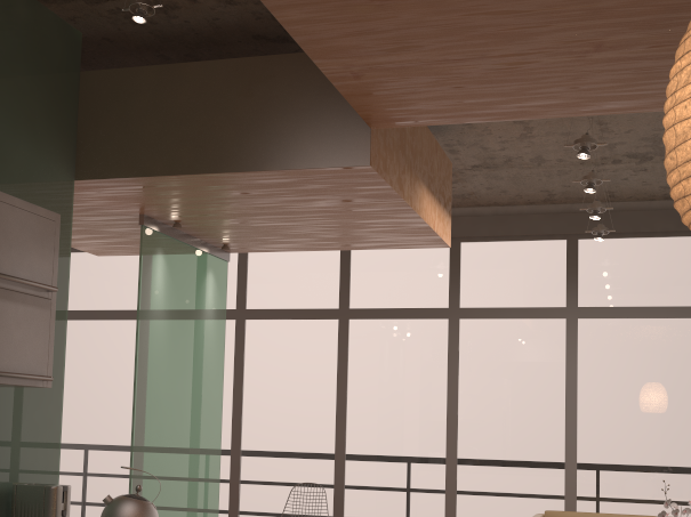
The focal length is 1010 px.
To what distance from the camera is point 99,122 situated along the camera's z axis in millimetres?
5185

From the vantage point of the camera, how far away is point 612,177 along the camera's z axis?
7953 mm

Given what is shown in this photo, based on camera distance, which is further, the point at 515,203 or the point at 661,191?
the point at 515,203

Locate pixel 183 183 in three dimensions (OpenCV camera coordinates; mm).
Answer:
(-828, -382, 5170)

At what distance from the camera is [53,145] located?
4990 millimetres

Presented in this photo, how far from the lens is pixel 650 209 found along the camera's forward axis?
8.69 metres

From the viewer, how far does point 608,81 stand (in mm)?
4072

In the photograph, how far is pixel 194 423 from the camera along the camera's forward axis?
6.56m

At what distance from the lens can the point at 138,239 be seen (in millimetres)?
6760

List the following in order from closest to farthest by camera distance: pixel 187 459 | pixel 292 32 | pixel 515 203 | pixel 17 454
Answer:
pixel 292 32 < pixel 17 454 < pixel 187 459 < pixel 515 203

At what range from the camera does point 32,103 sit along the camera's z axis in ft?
15.9

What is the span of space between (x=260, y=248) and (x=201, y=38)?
197 centimetres

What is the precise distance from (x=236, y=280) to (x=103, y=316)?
1451 mm

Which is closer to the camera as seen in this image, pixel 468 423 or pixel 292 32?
pixel 292 32

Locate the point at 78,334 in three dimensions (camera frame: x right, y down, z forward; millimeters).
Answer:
(-2676, 765, 9995)

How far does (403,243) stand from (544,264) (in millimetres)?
2560

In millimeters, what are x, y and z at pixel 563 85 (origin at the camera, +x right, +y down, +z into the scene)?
(871, -690, 4123)

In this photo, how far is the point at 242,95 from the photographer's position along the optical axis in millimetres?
4986

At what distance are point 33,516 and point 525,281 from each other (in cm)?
544

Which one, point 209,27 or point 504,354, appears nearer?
point 209,27

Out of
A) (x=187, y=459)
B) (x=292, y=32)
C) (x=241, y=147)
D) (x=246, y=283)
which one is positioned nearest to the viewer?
(x=292, y=32)

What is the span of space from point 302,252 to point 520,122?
334 centimetres

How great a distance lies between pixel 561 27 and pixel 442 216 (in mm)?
2993
